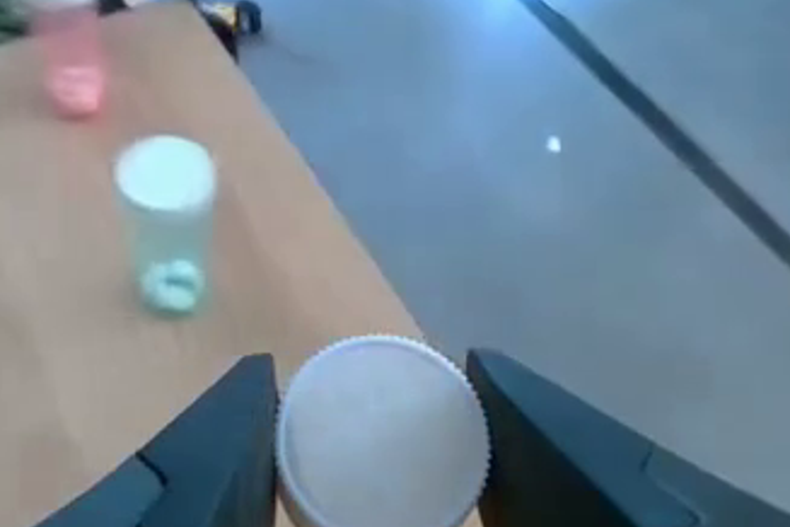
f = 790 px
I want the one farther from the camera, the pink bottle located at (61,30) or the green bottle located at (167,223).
The pink bottle, it's more distant.
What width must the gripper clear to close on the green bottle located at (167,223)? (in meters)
Maybe 0.023 m.
